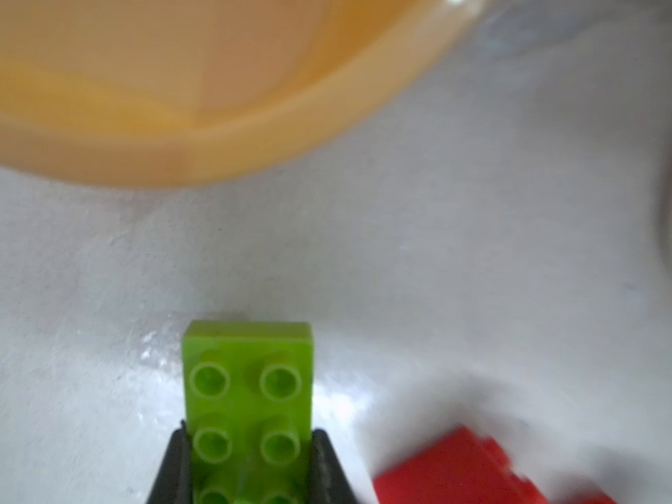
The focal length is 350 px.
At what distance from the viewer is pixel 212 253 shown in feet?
0.353

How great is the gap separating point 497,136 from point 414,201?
0.101ft

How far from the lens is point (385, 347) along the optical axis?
0.414 ft

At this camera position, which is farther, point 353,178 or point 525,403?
point 525,403

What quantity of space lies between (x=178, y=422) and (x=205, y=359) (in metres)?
0.063

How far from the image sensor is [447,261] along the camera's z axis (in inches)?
4.91

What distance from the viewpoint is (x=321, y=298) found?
118mm

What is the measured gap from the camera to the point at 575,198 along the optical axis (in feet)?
0.424

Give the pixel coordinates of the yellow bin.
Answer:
[161,153]

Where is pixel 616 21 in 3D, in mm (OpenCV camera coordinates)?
(80, -63, 122)

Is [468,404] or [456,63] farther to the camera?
[468,404]

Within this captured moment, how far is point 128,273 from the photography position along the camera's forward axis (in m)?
0.103

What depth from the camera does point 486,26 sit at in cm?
11.3

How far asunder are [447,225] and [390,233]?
19mm

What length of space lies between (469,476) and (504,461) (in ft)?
0.057

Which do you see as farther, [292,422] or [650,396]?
[650,396]

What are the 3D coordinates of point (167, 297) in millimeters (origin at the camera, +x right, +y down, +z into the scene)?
(-57, 14, 107)

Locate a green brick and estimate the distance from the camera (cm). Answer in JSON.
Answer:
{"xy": [249, 384], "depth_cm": 7.6}

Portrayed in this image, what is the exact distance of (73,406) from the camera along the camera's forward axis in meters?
0.106
